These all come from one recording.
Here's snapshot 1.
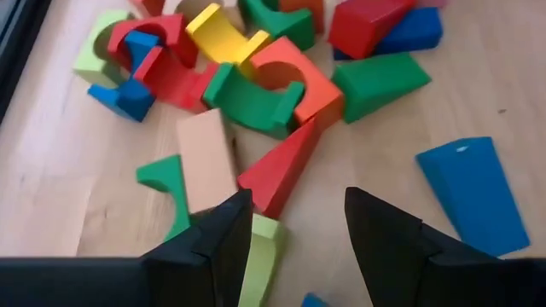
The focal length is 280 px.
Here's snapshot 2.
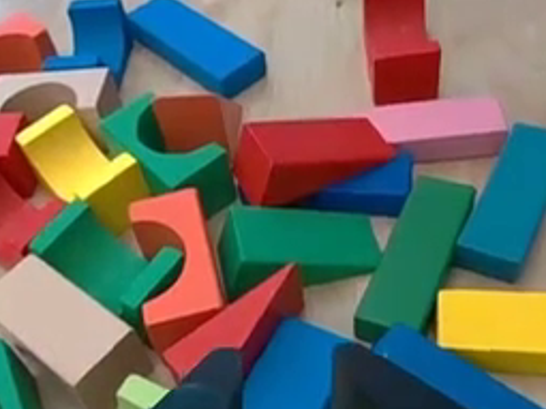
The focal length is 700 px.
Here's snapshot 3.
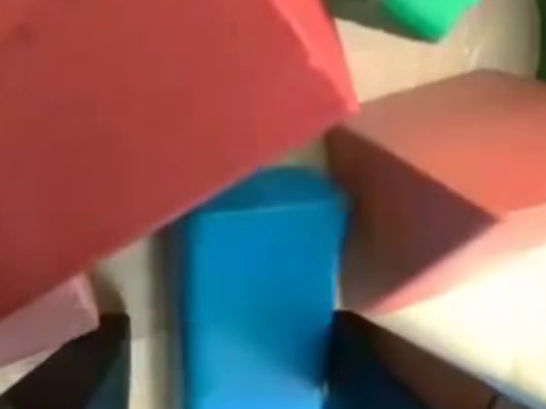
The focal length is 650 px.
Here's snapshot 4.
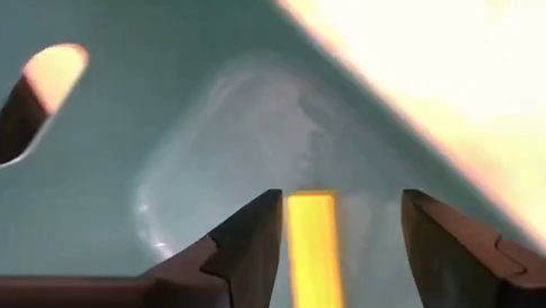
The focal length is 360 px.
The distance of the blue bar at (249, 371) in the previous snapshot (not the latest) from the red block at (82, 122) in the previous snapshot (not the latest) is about 5.5cm.
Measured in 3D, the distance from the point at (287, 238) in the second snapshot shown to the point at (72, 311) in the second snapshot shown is 8.8cm.
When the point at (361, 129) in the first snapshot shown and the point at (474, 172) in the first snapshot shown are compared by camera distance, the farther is the point at (361, 129) in the first snapshot shown.
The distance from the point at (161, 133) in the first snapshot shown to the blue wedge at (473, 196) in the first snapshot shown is 20.4cm.
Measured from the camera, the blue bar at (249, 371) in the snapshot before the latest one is 10.2cm away.
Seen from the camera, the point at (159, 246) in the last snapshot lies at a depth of 23.6cm.
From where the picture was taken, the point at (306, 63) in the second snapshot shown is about 37.5cm away.
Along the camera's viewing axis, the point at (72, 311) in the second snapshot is 24.7cm out.
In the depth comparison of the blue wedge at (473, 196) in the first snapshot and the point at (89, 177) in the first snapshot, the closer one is the blue wedge at (473, 196) in the first snapshot.
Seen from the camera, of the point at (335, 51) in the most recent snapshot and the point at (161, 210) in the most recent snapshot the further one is the point at (161, 210) in the most recent snapshot.
